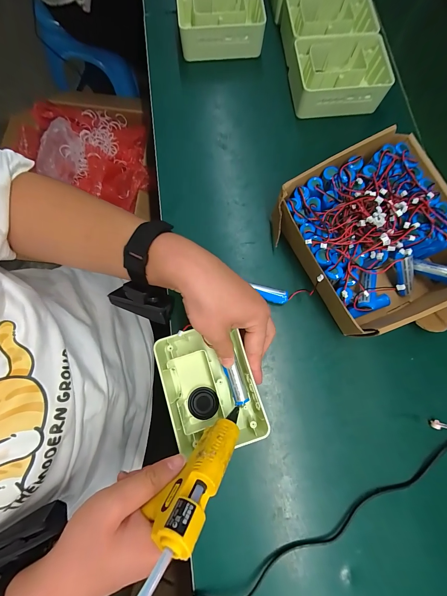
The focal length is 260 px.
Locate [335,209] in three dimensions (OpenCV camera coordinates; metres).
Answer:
(0.136, -0.107, 0.312)

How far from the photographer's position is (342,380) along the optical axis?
1.125ft

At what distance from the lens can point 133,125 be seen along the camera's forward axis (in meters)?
0.923

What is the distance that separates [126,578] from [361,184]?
18.03 inches

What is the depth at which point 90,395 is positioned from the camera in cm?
32.0

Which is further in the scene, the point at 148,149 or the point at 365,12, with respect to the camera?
the point at 148,149

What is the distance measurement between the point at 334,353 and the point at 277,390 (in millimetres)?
94

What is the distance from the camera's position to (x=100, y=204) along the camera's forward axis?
0.284m

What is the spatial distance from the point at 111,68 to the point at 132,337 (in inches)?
41.92

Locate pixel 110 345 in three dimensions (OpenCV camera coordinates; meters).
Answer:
(-0.165, 0.069, 0.376)

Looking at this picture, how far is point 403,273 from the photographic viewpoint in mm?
333

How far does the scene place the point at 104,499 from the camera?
0.227 m

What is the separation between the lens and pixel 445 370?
34.6 centimetres

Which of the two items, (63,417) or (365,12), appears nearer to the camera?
(63,417)

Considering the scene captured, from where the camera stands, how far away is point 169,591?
73.1 centimetres

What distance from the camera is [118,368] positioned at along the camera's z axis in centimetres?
36.8

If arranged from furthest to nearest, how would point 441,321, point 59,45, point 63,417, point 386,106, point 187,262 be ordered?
point 59,45
point 386,106
point 441,321
point 63,417
point 187,262

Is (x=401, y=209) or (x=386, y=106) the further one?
(x=386, y=106)

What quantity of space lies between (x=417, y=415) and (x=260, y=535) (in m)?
0.250

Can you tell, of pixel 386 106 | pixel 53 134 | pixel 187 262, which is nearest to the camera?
pixel 187 262

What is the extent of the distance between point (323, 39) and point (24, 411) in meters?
0.655

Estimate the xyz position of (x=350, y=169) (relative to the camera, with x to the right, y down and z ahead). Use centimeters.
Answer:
(16.3, -16.4, 33.0)

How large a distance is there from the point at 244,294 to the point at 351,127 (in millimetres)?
393
